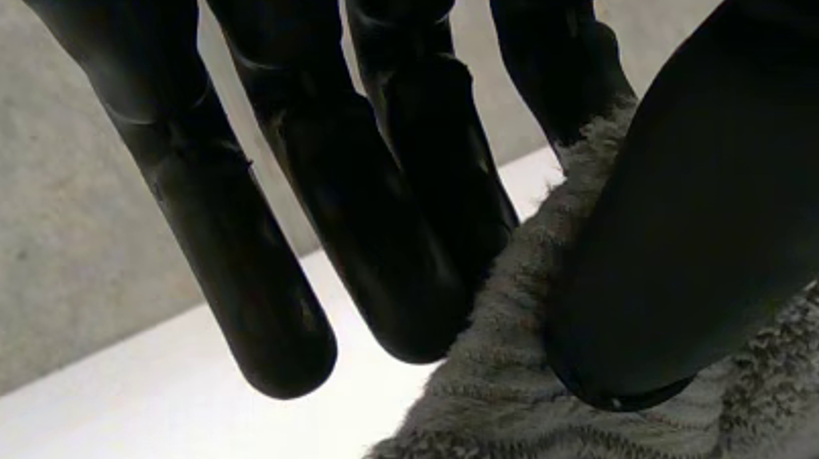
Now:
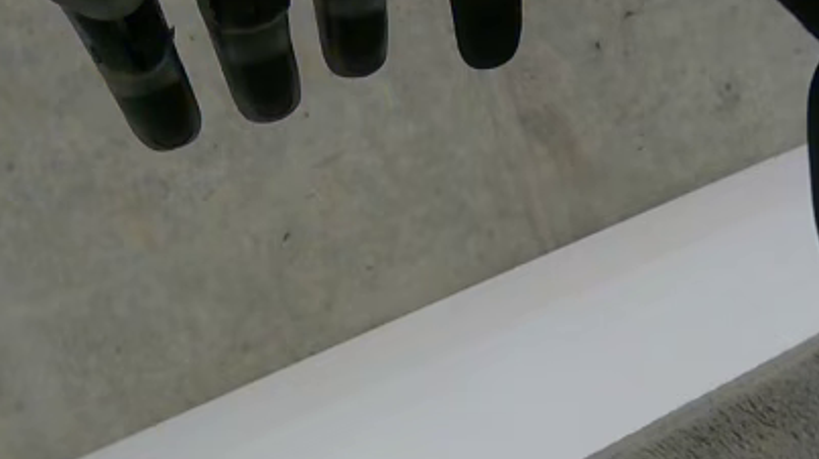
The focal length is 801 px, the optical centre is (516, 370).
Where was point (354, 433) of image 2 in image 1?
[98, 451]
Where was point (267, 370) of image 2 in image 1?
[12, 386]
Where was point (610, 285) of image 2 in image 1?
[342, 298]
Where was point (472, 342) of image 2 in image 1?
[214, 356]
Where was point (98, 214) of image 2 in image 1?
out of view
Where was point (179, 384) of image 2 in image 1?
out of view
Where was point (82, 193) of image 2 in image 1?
out of view
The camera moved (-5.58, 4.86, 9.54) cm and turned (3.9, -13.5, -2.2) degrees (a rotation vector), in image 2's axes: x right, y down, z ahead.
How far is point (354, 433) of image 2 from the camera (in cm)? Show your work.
In image 1: (98, 451)
Lens distortion: small
With the camera's turn undone = (98, 451) rotated by (-3.9, 13.5, 2.2) degrees = (310, 486)
Disparity in y = 486 - 433 = 53 px
Pixels from centre = 486 - 370 = 116 px
Depth = (focal length * move down - pixels from centre * move ahead) / disparity = (801 * 4.86 - 116 * 9.54) / 53 = (3892.86 - 1106.64) / 53 = 2786.22 / 53 = 52.6 cm
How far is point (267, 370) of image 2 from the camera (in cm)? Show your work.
In image 1: (12, 386)
Lens distortion: small
With the camera's turn undone = (12, 386) rotated by (-3.9, 13.5, 2.2) degrees = (243, 422)
Disparity in y = 422 - 370 = 52 px
Pixels from centre = 422 - 370 = 52 px
Depth = (focal length * move down - pixels from centre * move ahead) / disparity = (801 * 4.86 - 52 * 9.54) / 52 = (3892.86 - 496.08) / 52 = 3396.78 / 52 = 65.3 cm
